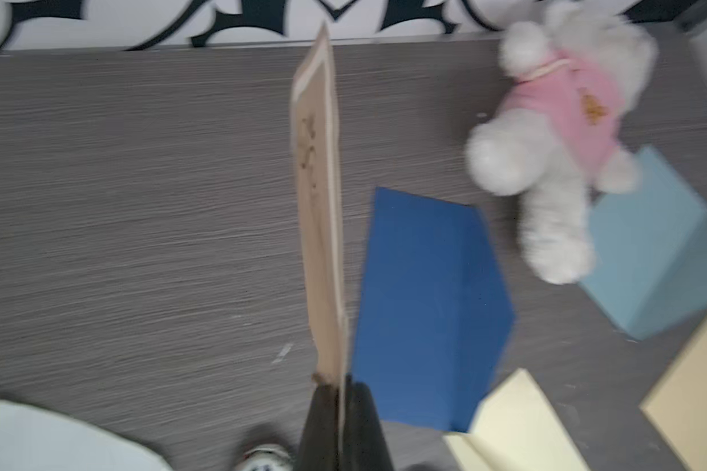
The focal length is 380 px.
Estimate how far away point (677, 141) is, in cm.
54.0
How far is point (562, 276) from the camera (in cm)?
37.7
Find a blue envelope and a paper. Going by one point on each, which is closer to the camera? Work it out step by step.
Blue envelope: pixel (436, 316), depth ≈ 40.7 cm
Paper: pixel (665, 271), depth ≈ 47.0 cm
Compare the depths: 40.7 < 47.0
Closer: blue envelope
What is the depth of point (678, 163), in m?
0.528
